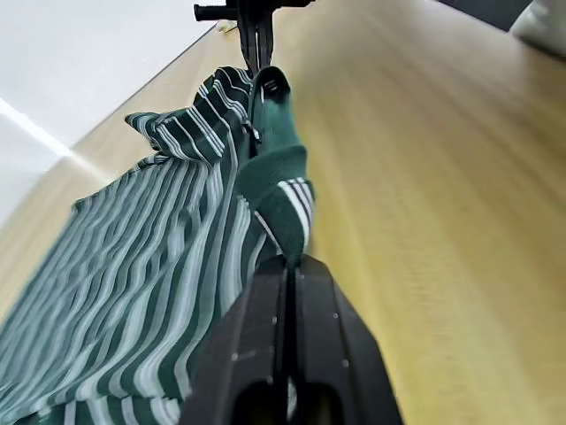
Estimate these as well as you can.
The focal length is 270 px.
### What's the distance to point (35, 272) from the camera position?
approx. 0.371 meters

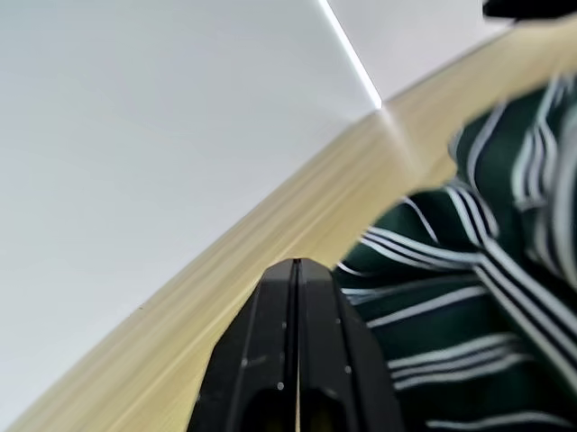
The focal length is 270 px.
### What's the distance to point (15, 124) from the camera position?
approx. 0.474 meters

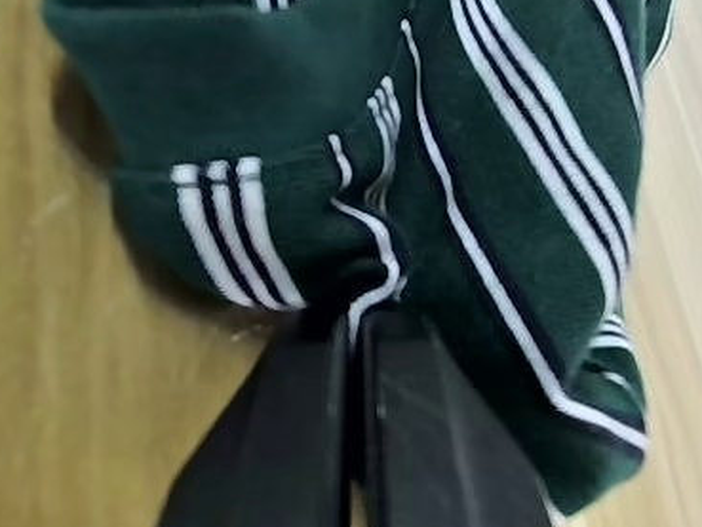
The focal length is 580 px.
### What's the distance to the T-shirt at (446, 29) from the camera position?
approx. 0.115 meters

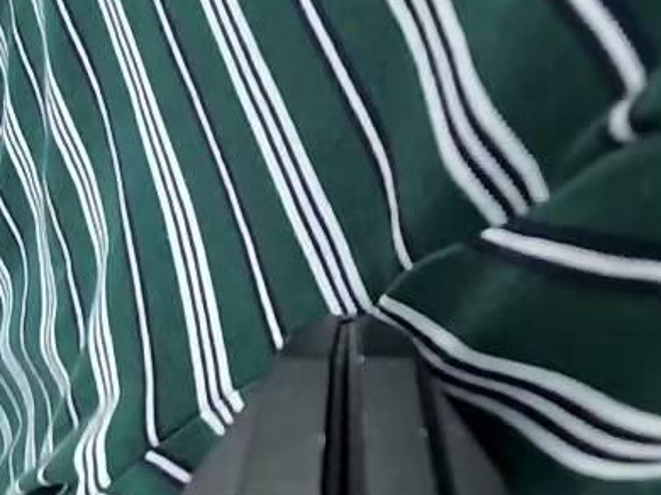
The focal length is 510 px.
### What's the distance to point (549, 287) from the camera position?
approx. 0.066 meters

